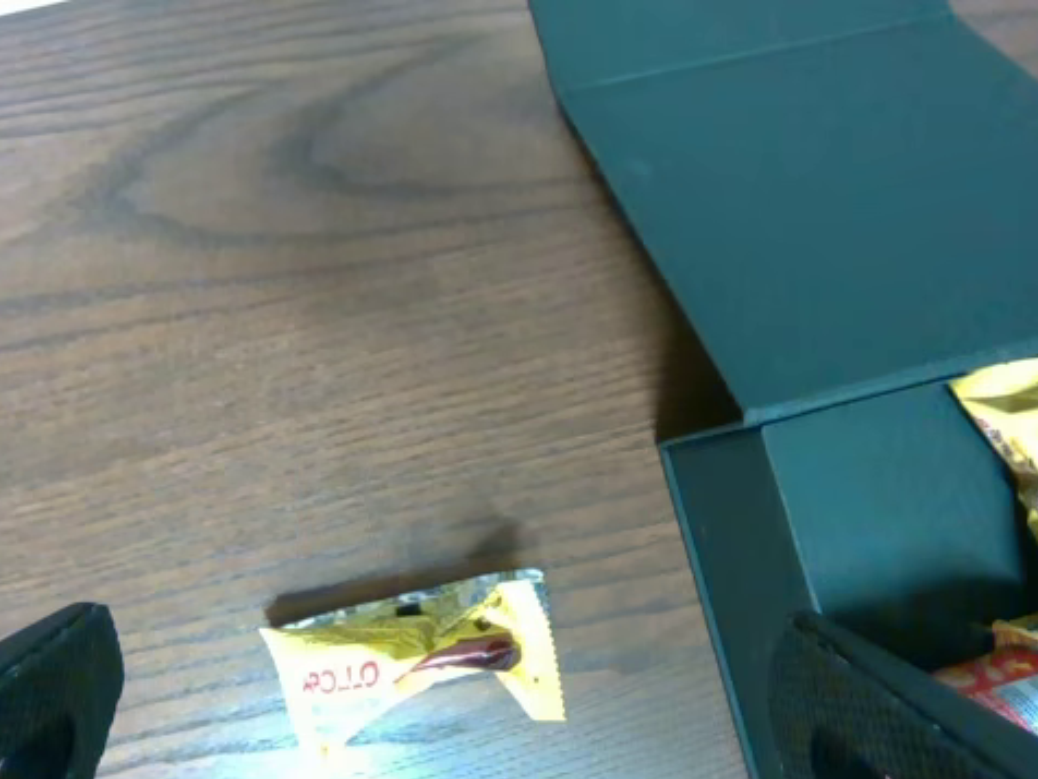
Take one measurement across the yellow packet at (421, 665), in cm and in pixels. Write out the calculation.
Physical size ≈ 10.4 cm
Endpoints: (285, 691), (553, 641)
Size in pixels = √((553 - 285)² + (691 - 641)²) = 273 px
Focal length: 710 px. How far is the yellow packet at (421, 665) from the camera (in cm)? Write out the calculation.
Distance from the camera = focal length × physical size / size in pixels = 710 × 10.4 / 273 = 27.0 cm
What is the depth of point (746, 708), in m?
0.280
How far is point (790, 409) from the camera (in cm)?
22.4
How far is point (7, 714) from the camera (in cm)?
7.2
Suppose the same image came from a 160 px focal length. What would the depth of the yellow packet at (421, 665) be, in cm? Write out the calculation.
Distance from the camera = focal length × physical size / size in pixels = 160 × 10.4 / 273 = 6.1 cm
